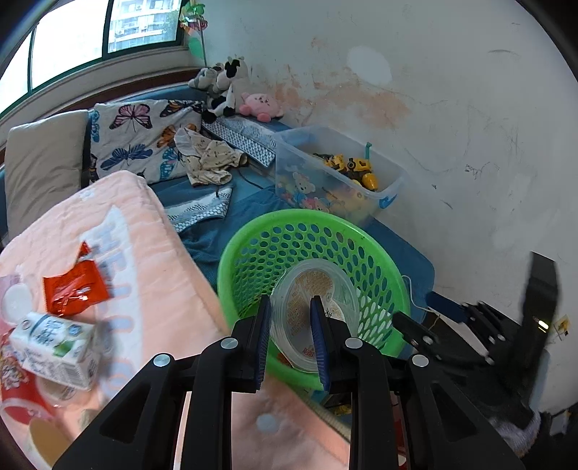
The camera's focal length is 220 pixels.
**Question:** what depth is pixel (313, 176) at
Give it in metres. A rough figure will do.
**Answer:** 0.68 metres

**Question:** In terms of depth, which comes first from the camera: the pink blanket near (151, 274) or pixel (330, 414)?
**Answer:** pixel (330, 414)

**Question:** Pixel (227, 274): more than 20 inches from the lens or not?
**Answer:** no

